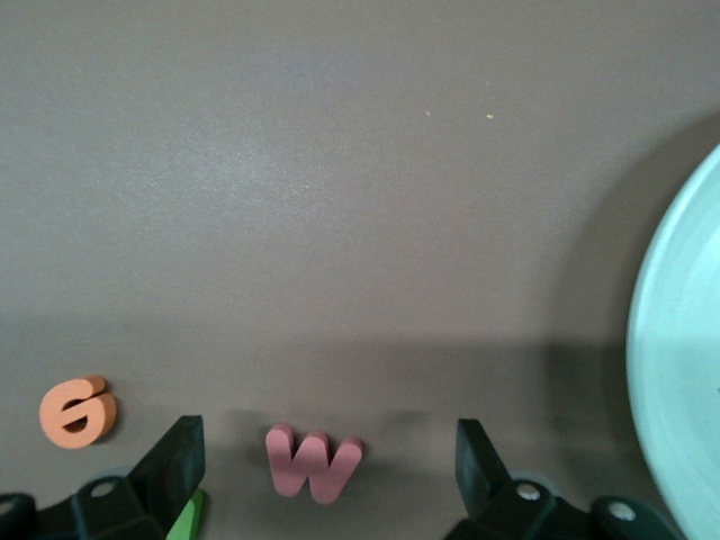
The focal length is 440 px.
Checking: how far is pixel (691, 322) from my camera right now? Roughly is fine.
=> Pixel (691, 322) sits about 6 inches away.
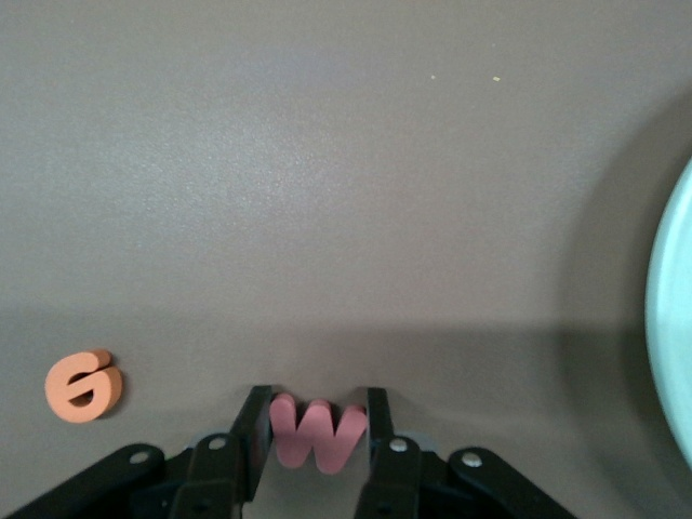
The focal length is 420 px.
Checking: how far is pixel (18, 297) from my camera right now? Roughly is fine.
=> Pixel (18, 297) sits about 6 inches away.
